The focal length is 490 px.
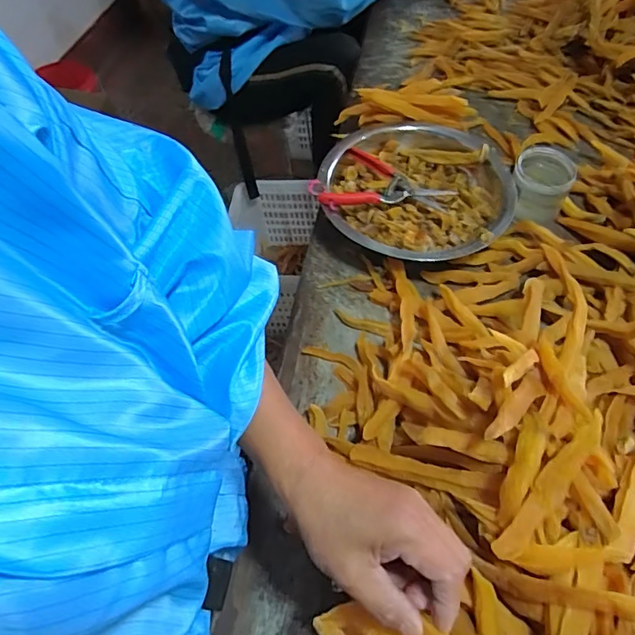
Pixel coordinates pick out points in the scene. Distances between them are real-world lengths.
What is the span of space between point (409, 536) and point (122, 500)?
0.558 ft

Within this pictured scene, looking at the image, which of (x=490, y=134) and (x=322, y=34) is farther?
(x=322, y=34)

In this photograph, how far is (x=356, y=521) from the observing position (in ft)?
1.01

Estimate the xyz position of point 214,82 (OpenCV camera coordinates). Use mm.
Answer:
(-250, -576, 1152)

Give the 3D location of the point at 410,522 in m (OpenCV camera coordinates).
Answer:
(0.056, 0.119, 0.301)

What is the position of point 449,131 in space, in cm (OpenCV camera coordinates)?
(21.3, -30.0, 73.6)

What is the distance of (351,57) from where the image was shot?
3.235ft

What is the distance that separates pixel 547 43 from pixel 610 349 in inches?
27.55

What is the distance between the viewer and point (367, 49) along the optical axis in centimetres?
99.4

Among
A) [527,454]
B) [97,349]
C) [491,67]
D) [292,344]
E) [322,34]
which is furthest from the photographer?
[322,34]

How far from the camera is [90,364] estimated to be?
0.21 meters

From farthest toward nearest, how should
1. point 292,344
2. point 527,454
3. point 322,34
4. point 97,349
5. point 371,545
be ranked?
point 322,34 → point 292,344 → point 527,454 → point 371,545 → point 97,349

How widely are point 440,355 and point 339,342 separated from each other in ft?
0.44

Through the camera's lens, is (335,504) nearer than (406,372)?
Yes

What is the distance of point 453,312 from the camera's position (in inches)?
24.05

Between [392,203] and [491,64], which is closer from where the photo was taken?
[392,203]

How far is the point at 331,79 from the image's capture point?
986 mm

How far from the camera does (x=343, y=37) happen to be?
39.28 inches

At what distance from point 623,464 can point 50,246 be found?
503 mm

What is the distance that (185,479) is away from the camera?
233 mm

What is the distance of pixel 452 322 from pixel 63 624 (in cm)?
50.2

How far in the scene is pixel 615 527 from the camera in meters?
0.39

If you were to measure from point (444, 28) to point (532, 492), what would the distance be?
96.3cm
